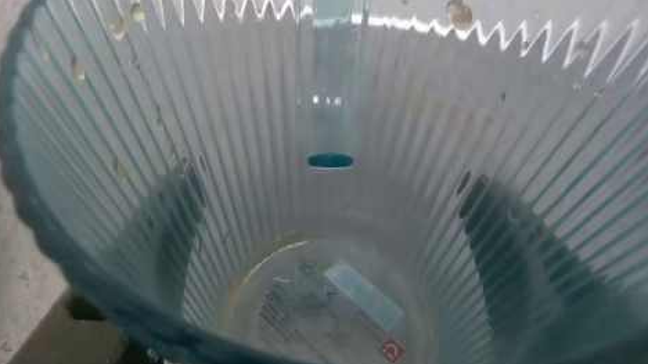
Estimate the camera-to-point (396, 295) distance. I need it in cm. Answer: 14.6 cm
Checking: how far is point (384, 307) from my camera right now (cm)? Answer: 14.4 cm
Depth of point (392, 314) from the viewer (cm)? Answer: 14.4 cm
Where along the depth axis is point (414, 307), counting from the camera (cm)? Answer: 14.5 cm
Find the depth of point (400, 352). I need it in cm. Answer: 14.1 cm
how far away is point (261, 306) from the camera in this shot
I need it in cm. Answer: 14.4 cm
